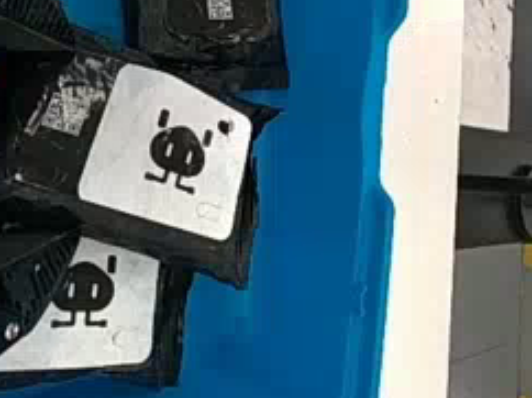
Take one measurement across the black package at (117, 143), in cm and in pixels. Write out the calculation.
Actual span ≈ 6.5 cm
Endpoints: (94, 235), (137, 65)
Span in pixels = √((137 - 94)² + (235 - 65)²) = 175 px
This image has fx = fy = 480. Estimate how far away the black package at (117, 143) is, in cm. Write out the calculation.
Depth = focal length × actual span / span in pixels = 480 × 6.5 / 175 = 17.8 cm
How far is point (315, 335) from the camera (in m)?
0.232
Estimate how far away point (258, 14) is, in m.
0.235
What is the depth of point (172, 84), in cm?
18.7
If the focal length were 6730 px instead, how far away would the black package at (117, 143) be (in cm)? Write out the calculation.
Depth = focal length × actual span / span in pixels = 6730 × 6.5 / 175 = 250.0 cm
